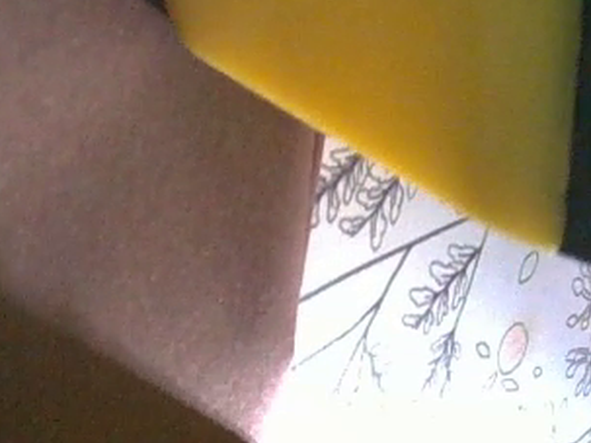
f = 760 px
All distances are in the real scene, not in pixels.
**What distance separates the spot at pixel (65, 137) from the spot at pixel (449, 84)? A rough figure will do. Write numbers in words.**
Three centimetres

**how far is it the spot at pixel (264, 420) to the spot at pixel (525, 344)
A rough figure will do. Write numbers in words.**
Six centimetres

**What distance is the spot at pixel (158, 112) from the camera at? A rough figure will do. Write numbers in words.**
Seven centimetres

